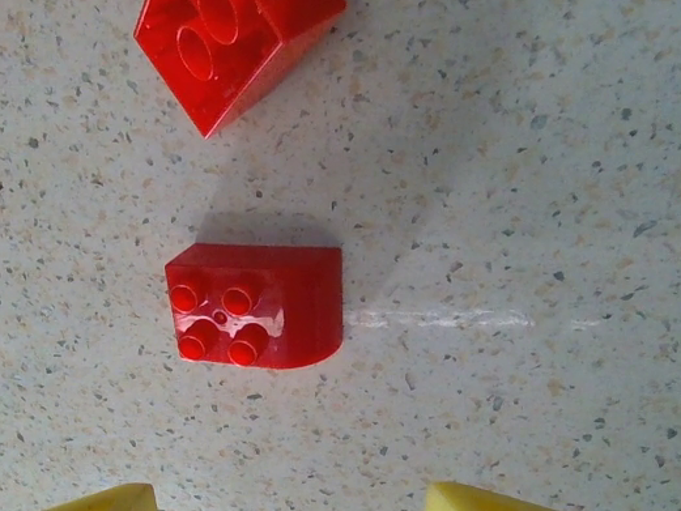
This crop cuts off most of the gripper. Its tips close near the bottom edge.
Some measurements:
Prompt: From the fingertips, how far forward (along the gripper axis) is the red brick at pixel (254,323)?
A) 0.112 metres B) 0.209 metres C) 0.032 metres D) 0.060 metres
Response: D

